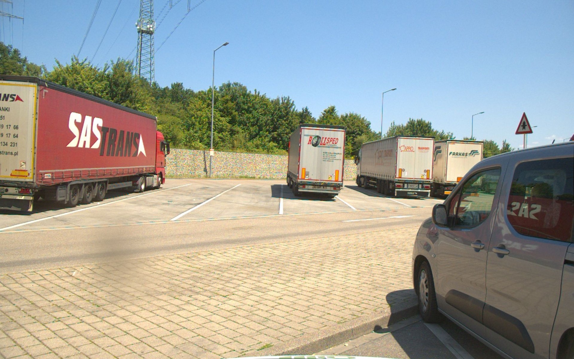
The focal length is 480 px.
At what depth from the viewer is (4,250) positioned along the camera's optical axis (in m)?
9.06

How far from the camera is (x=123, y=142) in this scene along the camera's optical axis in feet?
72.9

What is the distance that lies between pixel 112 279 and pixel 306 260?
3.11m

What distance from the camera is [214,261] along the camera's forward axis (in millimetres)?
7637

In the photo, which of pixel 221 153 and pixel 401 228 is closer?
pixel 401 228

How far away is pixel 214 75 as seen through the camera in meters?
47.8

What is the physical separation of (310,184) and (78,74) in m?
26.9

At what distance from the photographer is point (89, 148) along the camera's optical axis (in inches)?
731

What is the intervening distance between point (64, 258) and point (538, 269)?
732 cm

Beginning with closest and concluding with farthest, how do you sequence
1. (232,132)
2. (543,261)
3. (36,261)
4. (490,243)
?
(543,261) → (490,243) → (36,261) → (232,132)

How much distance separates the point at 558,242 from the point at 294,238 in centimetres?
848

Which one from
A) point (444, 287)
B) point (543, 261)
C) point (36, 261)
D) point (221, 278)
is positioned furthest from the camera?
point (36, 261)

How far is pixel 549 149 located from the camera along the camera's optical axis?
3.32m

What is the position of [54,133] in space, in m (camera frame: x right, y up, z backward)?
(-7.75, 1.34, -15.76)

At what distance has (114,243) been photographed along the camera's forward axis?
9.99 meters

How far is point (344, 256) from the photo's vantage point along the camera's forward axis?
839 centimetres

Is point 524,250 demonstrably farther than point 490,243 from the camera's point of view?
No

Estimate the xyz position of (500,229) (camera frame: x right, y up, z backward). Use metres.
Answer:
(1.64, -0.40, -3.80)

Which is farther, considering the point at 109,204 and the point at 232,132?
the point at 232,132

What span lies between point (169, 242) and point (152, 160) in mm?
17958

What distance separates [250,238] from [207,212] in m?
7.51

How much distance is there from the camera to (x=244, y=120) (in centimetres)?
5618

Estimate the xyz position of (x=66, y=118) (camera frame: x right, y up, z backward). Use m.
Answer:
(-7.69, 1.90, -16.47)
